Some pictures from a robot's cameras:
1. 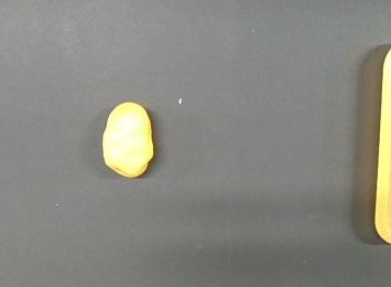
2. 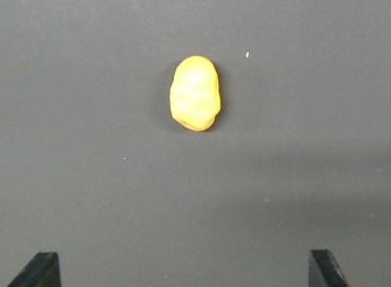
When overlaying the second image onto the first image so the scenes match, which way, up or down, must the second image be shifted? down
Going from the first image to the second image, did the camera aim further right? no
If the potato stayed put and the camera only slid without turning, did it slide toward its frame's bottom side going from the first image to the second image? yes
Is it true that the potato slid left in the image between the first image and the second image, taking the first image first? no
